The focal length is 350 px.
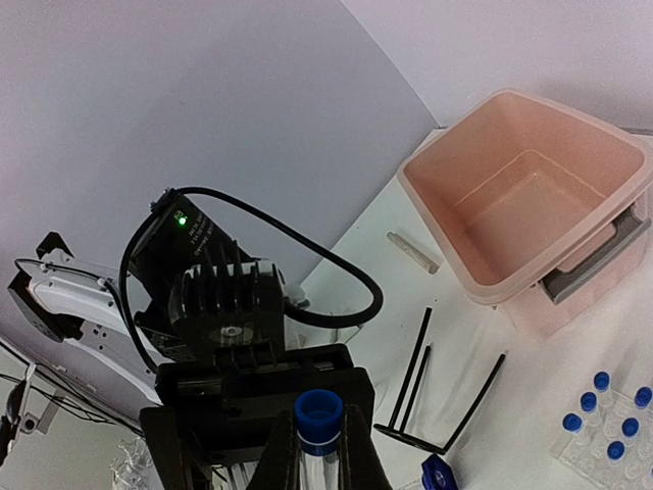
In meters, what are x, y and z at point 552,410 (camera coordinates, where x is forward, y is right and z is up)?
(0.262, 0.226, -0.160)

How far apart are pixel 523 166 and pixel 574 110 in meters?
0.185

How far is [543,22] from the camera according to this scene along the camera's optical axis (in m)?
0.370

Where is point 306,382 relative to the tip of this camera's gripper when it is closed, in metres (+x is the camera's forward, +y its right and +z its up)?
(0.062, -0.005, -0.012)

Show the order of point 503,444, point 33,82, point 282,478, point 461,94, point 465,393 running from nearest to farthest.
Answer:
point 282,478 → point 503,444 → point 465,393 → point 33,82 → point 461,94

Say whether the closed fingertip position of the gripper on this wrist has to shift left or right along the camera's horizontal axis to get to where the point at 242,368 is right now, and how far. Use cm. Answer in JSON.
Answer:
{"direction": "left", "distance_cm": 3.5}

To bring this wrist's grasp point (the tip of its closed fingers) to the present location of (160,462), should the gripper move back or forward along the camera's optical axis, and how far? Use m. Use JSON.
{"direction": "forward", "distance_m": 0.027}

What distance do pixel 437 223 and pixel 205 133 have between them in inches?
19.16

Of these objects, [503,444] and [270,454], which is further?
[503,444]

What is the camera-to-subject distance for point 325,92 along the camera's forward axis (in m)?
0.703

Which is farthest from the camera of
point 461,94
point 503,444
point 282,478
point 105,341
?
point 461,94

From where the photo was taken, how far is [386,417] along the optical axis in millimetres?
398

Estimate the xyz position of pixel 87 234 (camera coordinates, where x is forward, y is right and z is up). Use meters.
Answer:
(0.584, -0.454, 0.022)

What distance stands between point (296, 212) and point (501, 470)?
60.4 cm

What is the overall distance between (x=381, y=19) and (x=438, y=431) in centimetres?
74.8

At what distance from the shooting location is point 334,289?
665mm

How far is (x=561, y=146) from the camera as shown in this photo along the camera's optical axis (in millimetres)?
349

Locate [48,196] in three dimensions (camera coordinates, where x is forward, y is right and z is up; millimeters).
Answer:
(536, -525, 95)

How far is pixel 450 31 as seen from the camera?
0.529 meters

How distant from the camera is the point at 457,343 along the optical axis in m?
0.399

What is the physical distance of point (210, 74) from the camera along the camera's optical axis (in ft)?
1.989

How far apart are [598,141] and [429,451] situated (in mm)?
368

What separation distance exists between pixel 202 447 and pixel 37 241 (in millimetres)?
637

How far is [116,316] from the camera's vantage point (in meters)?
0.275

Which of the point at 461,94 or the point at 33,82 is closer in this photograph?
the point at 33,82

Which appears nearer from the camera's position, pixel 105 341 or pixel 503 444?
pixel 503 444

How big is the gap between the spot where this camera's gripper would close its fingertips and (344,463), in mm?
27
